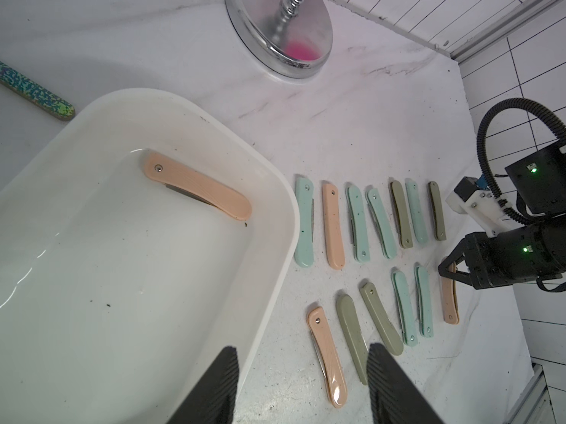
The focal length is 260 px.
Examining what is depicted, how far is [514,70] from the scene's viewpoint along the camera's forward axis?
583 mm

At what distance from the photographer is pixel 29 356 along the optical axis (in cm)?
16.7

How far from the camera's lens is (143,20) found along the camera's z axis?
248mm

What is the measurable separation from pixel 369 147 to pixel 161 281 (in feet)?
1.09

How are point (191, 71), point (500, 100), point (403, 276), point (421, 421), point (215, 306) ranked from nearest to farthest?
point (421, 421), point (215, 306), point (191, 71), point (403, 276), point (500, 100)

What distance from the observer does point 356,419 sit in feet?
0.97

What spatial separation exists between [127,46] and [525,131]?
789mm

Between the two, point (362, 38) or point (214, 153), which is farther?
point (362, 38)

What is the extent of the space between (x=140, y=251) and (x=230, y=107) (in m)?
0.16

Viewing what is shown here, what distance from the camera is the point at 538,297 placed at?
567 millimetres

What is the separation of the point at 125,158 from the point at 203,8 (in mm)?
188

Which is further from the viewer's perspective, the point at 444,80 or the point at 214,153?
the point at 444,80

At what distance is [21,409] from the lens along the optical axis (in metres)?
0.16

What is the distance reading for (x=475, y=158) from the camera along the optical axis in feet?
1.95

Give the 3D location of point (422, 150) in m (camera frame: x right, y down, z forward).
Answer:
(0.265, -0.109, 0.476)

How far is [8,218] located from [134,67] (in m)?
0.15

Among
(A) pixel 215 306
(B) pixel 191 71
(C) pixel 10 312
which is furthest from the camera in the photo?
(B) pixel 191 71

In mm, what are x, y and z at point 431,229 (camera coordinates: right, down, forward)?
(262, 29, 445)

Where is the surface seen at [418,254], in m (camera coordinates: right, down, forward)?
(0.221, 0.065, 0.412)

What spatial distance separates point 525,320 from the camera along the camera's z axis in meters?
0.59

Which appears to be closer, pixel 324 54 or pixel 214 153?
pixel 214 153

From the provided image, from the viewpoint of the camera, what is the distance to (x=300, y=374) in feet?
0.88

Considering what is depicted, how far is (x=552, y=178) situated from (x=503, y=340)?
1.399ft
